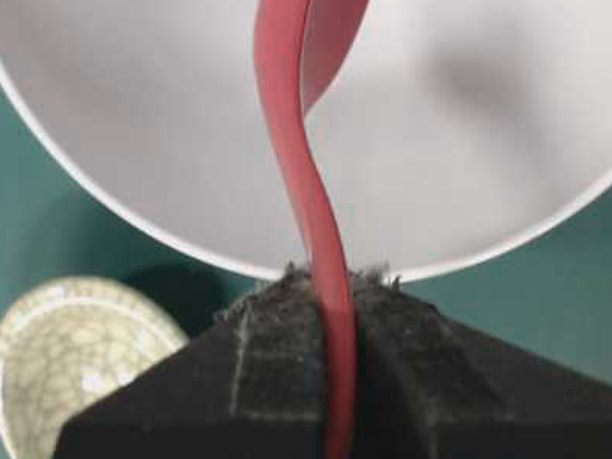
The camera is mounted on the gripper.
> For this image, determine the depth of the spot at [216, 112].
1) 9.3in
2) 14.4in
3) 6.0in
1
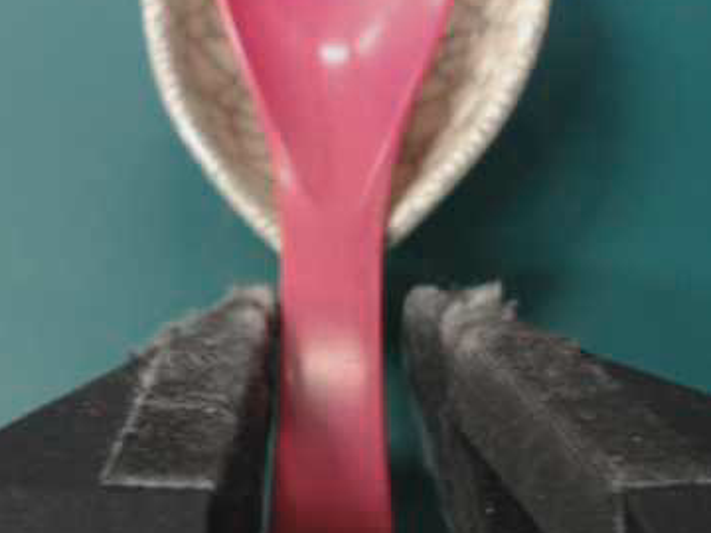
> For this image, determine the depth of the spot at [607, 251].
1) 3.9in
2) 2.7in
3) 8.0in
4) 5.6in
3
